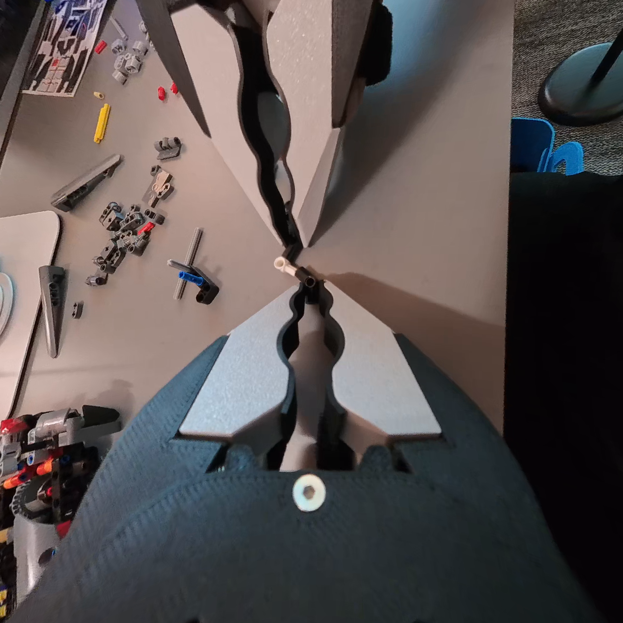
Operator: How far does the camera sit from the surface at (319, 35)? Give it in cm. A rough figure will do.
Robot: ~9 cm.
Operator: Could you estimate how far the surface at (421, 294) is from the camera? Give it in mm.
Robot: ~134 mm.
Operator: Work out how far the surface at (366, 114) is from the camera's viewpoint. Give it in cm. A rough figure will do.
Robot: ~16 cm.
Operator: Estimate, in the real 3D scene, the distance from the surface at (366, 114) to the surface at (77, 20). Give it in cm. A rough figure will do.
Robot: ~47 cm.
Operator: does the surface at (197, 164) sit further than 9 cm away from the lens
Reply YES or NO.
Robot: YES.
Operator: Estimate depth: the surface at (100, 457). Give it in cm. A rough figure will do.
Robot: ~20 cm.
